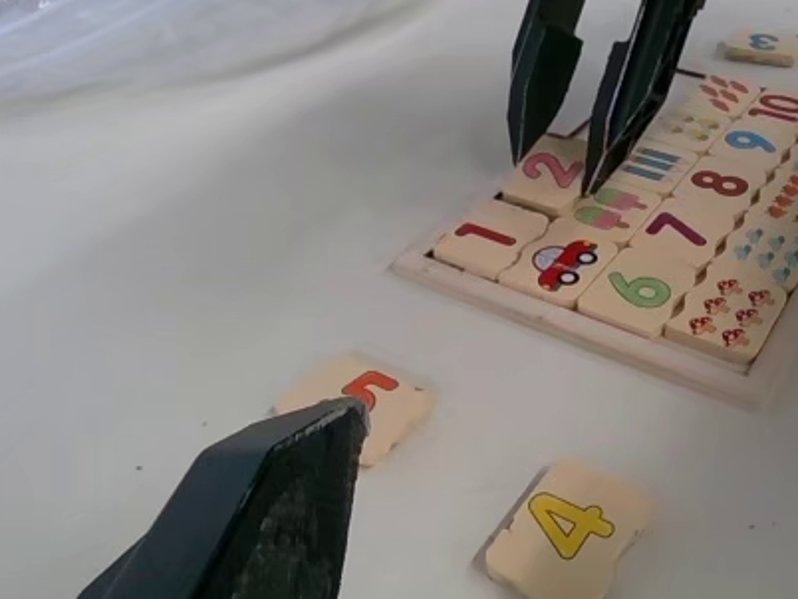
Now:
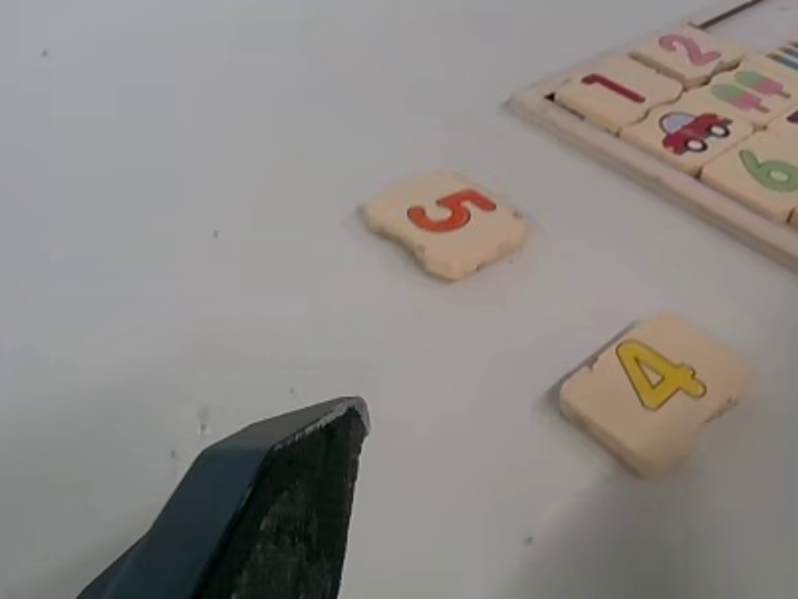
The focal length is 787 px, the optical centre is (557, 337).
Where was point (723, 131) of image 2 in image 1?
[591, 257]
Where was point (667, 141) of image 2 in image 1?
[543, 279]
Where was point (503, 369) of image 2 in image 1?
[430, 547]
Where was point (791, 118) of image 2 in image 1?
[649, 229]
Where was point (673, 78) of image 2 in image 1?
[539, 212]
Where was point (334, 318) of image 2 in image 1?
hidden
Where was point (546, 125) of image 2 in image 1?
[430, 284]
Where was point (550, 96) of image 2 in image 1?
[429, 253]
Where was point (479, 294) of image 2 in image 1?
[396, 475]
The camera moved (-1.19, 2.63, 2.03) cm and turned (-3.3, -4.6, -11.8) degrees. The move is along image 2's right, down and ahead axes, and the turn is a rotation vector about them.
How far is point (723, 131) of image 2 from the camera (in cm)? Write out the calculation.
Match in image 1: (591, 257)
Lens distortion: small
Without the rotation = (591, 257) rotated by (3.3, 4.6, 11.8) degrees = (675, 226)
Shift in y = 226 - 131 = 95 px
Pixels from centre = 226 - 337 = -111 px
Depth = (focal length × move down - pixels from centre × move ahead) / shift = (787 × 2.63 - (-111) × 2.03) / 95 = (2069.81 - (-225.33)) / 95 = 2295.14 / 95 = 24.2 cm
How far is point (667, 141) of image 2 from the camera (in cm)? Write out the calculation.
Match in image 1: (543, 279)
Lens distortion: small
Without the rotation = (543, 279) rotated by (3.3, 4.6, 11.8) degrees = (623, 238)
Shift in y = 238 - 141 = 97 px
Pixels from centre = 238 - 337 = -99 px
Depth = (focal length × move down - pixels from centre × move ahead) / shift = (787 × 2.63 - (-99) × 2.03) / 97 = (2069.81 - (-200.97)) / 97 = 2270.78 / 97 = 23.4 cm
